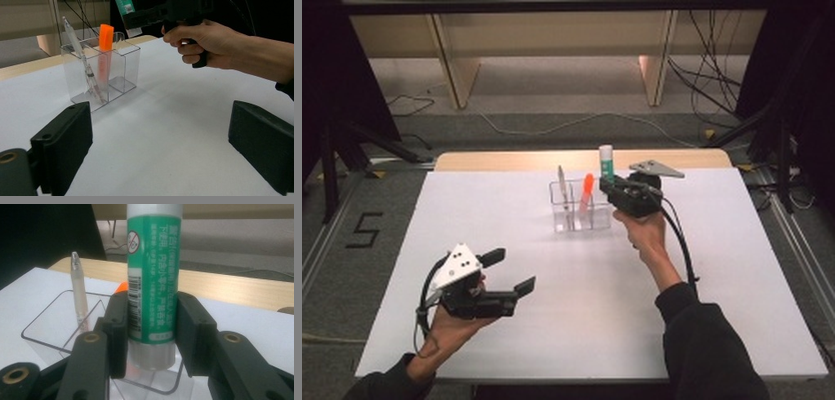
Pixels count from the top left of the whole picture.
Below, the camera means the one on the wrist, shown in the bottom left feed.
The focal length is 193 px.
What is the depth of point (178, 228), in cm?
7.5
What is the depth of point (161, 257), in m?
0.072
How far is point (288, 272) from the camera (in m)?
1.317
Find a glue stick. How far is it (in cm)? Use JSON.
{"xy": [153, 267], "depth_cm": 7.2}
